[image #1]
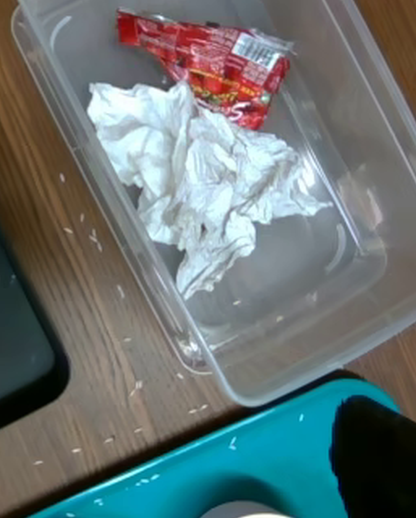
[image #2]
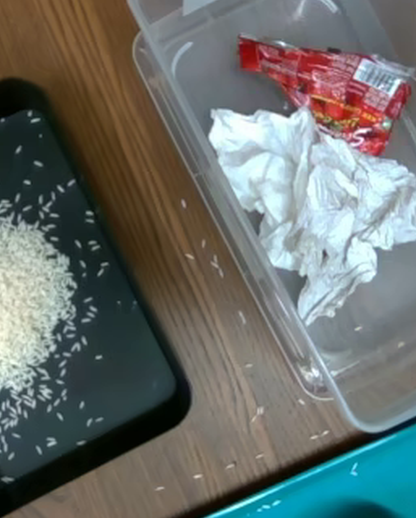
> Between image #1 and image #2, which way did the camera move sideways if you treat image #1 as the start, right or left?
left
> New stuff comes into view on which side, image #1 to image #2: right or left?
left
